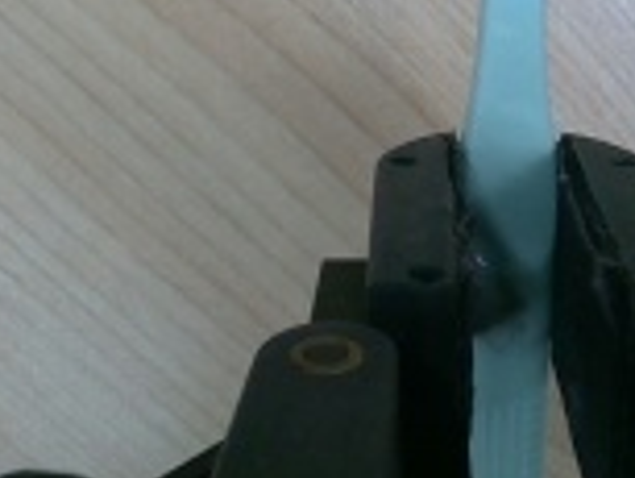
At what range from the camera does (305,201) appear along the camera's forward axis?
0.166 metres

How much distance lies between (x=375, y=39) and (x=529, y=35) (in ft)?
0.201

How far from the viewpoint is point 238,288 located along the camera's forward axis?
0.562 ft

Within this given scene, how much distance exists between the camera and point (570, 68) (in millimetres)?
153

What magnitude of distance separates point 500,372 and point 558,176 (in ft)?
0.077

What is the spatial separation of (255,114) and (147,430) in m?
0.064

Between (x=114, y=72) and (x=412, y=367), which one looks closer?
(x=412, y=367)

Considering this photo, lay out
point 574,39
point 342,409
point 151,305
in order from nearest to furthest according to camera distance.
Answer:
1. point 342,409
2. point 574,39
3. point 151,305

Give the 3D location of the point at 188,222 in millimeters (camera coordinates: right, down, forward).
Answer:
(-23, -3, 170)

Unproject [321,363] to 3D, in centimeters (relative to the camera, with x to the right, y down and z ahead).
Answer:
(0.1, 1.0, 7.5)

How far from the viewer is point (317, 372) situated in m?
0.072

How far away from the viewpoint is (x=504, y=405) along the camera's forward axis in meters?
0.104

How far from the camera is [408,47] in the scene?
157mm

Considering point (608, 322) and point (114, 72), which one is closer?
point (608, 322)

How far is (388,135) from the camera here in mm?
161

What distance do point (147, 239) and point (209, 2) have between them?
4.5 cm

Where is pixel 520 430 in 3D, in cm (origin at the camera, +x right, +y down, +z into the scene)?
(2.4, 2.2, 10.5)

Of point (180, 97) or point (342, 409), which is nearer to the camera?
point (342, 409)

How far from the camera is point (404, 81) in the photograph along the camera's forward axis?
0.158m

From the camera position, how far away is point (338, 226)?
0.544ft

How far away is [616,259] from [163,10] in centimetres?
10.8

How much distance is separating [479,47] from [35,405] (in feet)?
0.397

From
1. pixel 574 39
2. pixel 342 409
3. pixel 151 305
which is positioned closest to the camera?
pixel 342 409
